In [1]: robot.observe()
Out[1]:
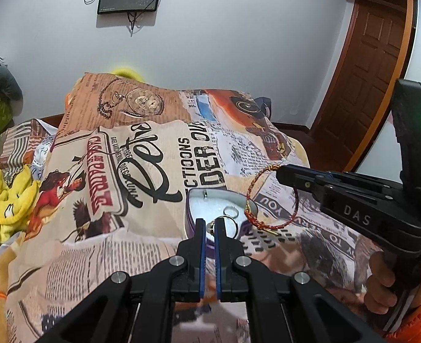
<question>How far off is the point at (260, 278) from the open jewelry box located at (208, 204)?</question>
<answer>19.8 cm</answer>
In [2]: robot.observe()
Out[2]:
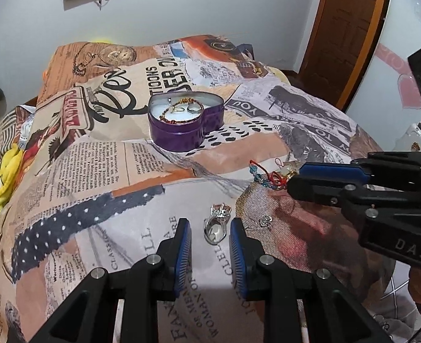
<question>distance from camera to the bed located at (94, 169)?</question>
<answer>14.6 cm</answer>
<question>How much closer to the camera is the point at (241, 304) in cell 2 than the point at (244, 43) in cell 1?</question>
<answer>114.3 cm</answer>
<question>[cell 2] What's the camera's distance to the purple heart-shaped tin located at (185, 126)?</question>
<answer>18.8 cm</answer>
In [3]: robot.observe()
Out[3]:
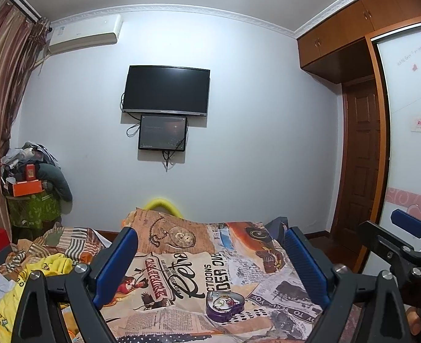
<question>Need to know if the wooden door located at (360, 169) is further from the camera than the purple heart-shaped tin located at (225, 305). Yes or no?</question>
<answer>yes</answer>
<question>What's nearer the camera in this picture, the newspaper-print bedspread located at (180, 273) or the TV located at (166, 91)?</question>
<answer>the newspaper-print bedspread</answer>
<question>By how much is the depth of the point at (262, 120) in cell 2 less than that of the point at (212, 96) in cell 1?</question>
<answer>51.0 cm</answer>
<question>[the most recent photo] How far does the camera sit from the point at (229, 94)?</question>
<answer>164.5 cm</answer>
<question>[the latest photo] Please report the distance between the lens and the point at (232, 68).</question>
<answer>162.1 cm</answer>
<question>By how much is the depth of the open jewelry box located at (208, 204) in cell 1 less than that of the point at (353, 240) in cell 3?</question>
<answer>133.1 cm</answer>
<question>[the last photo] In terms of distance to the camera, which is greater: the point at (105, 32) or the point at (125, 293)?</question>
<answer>the point at (105, 32)</answer>
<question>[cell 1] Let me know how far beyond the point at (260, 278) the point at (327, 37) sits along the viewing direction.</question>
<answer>124.4 cm</answer>
